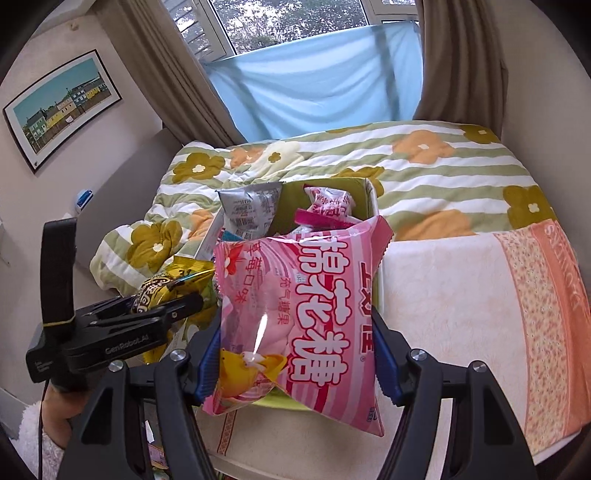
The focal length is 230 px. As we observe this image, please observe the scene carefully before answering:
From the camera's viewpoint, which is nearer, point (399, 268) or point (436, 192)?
point (399, 268)

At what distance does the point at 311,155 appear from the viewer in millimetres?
945

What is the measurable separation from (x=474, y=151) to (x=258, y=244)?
1.01 m

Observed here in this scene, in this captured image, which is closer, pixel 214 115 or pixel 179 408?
pixel 179 408

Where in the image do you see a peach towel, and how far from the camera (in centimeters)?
[480, 295], 24.5 centimeters

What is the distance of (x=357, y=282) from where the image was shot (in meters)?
0.10

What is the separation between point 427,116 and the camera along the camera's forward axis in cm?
89.7

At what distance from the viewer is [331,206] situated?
0.27 m

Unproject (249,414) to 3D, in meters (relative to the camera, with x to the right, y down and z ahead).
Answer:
(-0.065, 0.226, 0.253)

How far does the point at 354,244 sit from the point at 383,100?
54.13 inches

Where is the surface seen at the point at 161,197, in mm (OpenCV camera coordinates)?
(-650, -264, 938)

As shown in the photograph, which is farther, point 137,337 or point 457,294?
point 457,294

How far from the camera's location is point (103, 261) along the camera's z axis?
640mm

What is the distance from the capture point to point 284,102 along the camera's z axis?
1.16 m

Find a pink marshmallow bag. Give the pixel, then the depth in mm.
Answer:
(307,295), 97 mm

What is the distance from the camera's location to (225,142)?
130.4 cm

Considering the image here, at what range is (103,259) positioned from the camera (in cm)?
64.2

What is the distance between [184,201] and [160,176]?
0.40 m

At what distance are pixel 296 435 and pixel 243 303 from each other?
0.786 ft
